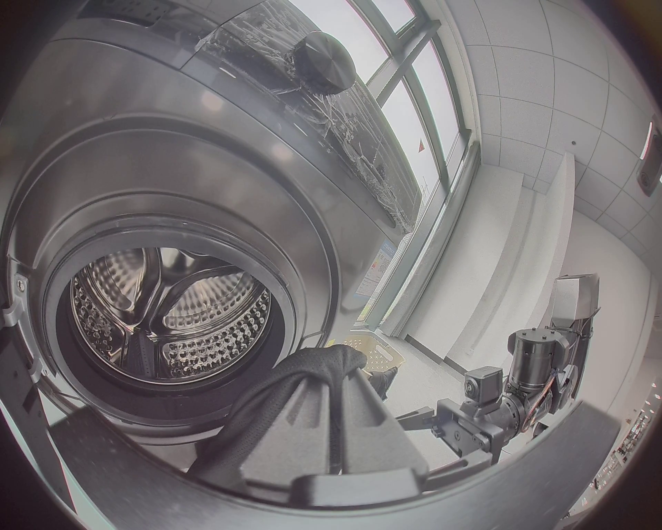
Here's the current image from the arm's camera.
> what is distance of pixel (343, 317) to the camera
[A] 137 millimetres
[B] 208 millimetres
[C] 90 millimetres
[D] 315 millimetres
D
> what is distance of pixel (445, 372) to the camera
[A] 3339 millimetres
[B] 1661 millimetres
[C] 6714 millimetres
B
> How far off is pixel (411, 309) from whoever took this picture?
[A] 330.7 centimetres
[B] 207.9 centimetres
B
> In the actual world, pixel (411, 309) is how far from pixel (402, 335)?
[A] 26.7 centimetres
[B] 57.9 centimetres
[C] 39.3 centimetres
C
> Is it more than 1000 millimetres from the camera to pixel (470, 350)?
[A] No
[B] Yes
B
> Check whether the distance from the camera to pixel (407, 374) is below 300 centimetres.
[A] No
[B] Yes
B
